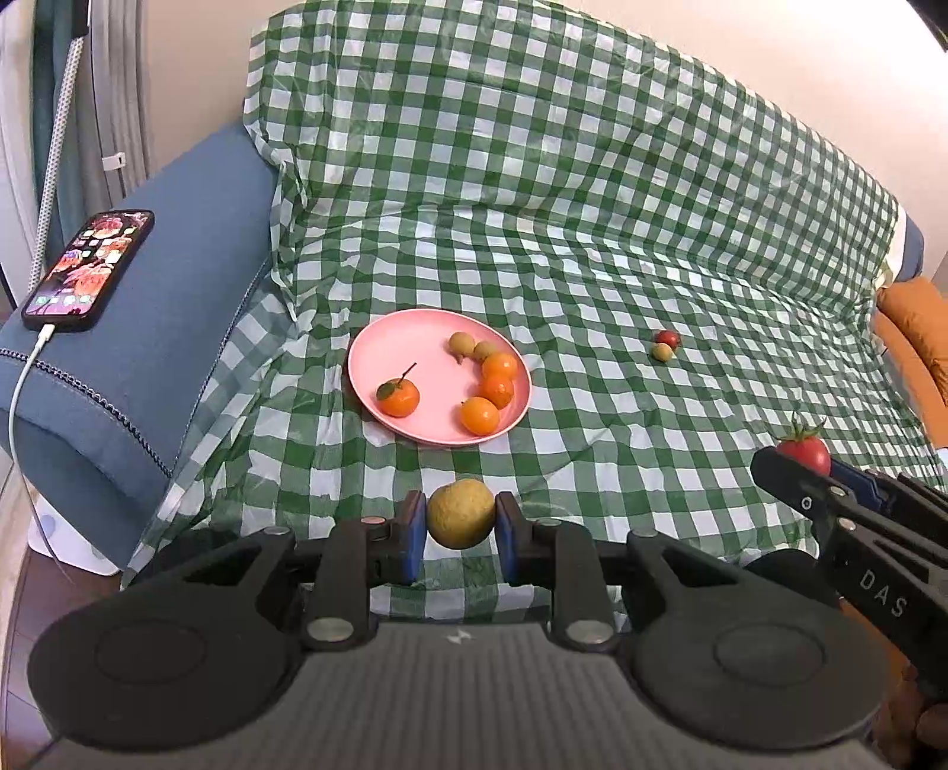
### Tell me how wide the pink plate is.
7.8 in

### Of the two, the green checked cloth and the blue cushion @ x=106, y=410, which one is farther back?
the green checked cloth

### Of the two, the pink plate and the small yellow fruit @ x=462, y=506, which one is farther back?
the pink plate

